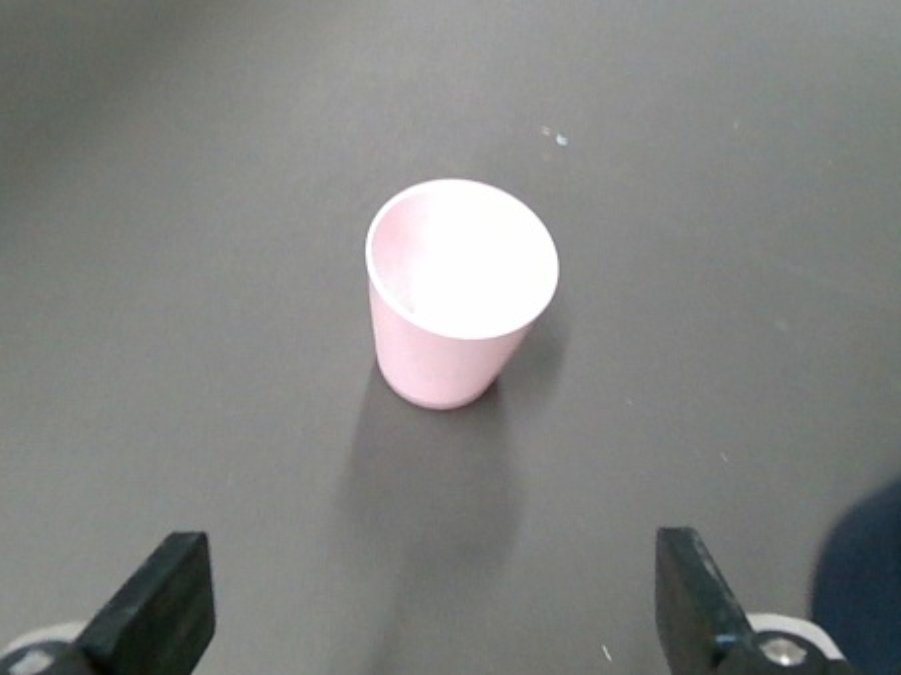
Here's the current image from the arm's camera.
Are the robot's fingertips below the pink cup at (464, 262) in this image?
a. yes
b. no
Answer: a.
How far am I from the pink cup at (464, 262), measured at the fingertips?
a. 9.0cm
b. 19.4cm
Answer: b.
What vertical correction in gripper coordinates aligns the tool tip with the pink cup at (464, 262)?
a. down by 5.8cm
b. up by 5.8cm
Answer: b.
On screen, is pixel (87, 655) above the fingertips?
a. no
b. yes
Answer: a.
